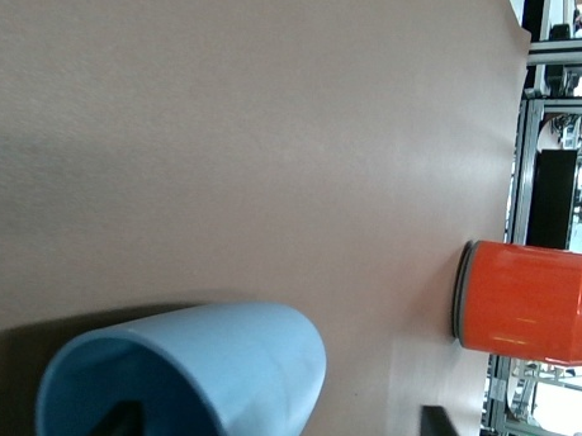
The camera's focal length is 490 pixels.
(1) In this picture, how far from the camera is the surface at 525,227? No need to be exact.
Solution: 165 cm
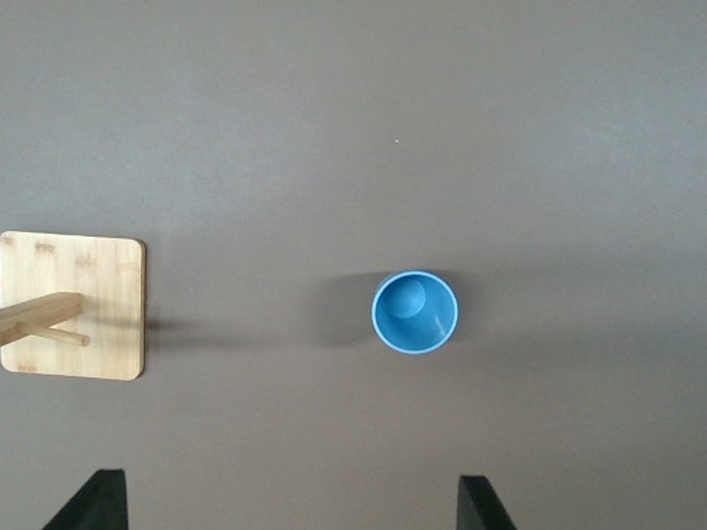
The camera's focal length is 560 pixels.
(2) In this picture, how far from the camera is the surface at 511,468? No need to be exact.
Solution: 65 cm
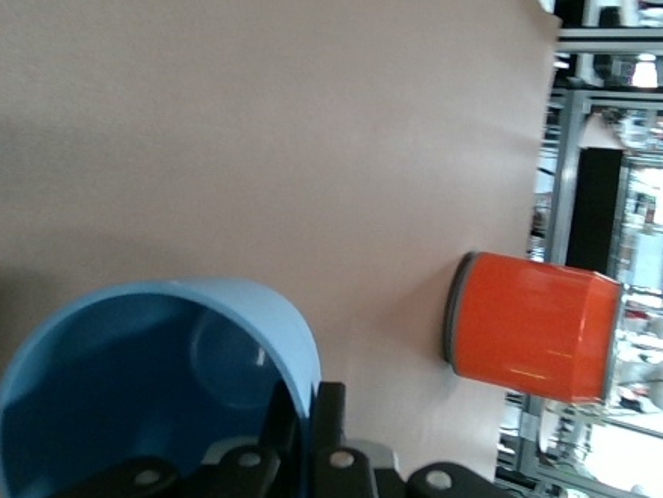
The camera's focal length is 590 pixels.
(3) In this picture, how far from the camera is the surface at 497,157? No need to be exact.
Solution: 88 cm
